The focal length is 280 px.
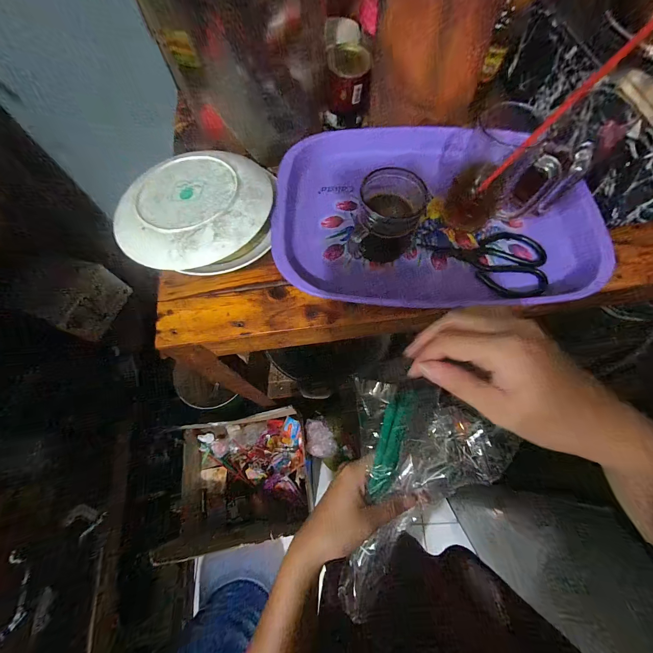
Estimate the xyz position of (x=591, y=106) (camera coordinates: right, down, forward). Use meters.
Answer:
(0.342, -0.284, 0.369)

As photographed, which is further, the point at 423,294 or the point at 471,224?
the point at 471,224

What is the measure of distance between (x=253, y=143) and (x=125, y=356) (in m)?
0.719

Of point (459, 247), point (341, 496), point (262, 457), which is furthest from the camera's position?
point (262, 457)

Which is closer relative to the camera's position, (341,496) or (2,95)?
(341,496)

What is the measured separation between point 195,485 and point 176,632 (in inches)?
15.25

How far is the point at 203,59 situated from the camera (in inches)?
13.57

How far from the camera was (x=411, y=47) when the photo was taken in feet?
1.237

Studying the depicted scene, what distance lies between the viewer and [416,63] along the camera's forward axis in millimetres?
390

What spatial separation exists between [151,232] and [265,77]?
0.267 meters

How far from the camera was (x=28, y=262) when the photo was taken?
22.28 inches

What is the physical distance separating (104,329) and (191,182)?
596mm

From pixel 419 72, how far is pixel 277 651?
677mm

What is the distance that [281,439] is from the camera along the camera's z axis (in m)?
1.078

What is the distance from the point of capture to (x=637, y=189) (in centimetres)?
34.4

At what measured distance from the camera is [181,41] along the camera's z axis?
0.328m

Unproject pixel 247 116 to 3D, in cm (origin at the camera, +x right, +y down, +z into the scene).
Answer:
(-11.1, -29.5, 40.0)

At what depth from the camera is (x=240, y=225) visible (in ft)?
1.072

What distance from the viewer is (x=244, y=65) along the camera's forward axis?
367 mm

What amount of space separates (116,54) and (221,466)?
123.0 centimetres

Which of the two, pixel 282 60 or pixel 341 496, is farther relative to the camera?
pixel 282 60

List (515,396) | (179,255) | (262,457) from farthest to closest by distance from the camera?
1. (262,457)
2. (179,255)
3. (515,396)

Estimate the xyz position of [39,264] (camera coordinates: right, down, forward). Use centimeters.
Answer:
(-59.4, -12.9, 59.0)
